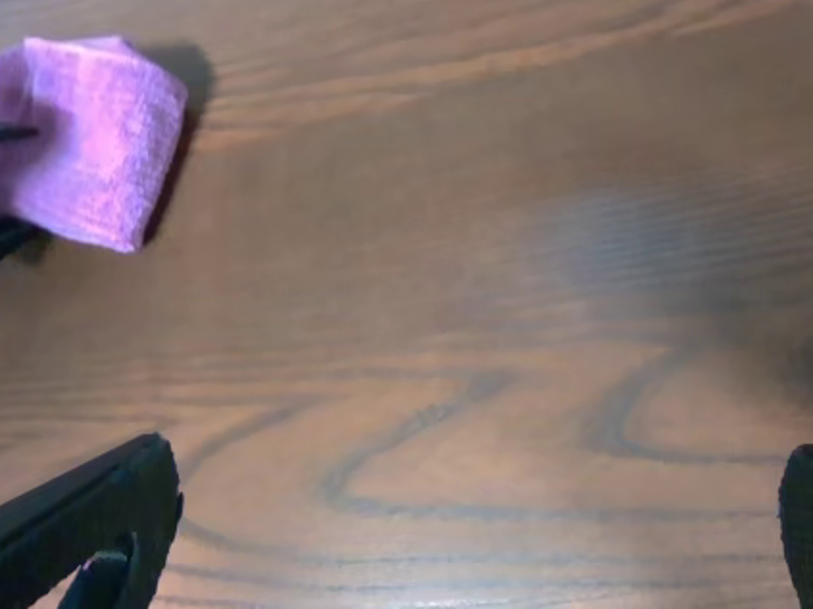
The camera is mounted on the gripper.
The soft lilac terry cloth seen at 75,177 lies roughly 0.407 m from the fingertips.
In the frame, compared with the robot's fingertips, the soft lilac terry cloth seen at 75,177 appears higher.
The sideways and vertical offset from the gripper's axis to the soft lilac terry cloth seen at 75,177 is 0.258 m left and 0.046 m down.
